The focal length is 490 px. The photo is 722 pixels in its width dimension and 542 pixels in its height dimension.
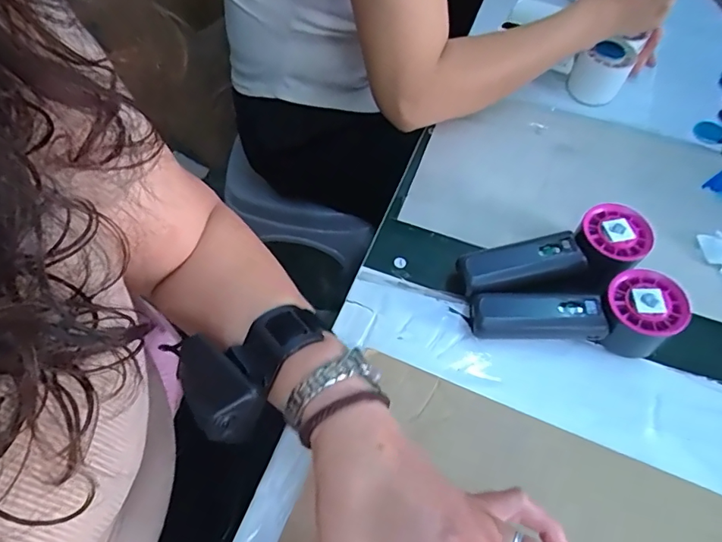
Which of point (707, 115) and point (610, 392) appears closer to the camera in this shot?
point (610, 392)

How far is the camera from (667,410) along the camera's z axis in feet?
1.280

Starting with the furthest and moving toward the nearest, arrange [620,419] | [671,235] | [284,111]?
1. [284,111]
2. [671,235]
3. [620,419]

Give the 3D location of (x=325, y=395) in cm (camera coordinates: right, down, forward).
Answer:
(-1.9, 6.8, 26.9)

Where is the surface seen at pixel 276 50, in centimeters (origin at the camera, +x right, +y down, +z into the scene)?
(-10.5, -27.2, 61.1)

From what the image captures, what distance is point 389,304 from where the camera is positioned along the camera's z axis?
42.5 centimetres

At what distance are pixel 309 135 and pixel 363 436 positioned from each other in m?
0.517

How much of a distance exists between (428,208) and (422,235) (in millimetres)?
31

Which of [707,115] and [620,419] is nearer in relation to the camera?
[620,419]

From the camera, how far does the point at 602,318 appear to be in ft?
1.279

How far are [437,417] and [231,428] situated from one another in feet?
0.583

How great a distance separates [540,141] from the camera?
53.5cm

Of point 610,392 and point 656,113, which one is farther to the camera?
point 656,113

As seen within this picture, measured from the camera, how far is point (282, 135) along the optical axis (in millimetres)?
707

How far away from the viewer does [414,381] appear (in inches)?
15.25

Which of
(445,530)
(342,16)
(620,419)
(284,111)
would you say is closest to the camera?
(445,530)

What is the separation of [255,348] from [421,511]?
0.422 feet

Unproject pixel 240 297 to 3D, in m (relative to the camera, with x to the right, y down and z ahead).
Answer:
(-0.082, 0.018, 0.334)

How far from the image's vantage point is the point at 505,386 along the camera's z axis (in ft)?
1.289

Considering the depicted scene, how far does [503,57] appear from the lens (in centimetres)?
46.8

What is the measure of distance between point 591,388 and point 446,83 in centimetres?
29.8

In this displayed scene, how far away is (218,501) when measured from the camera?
408 mm

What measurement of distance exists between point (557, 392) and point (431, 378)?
101mm
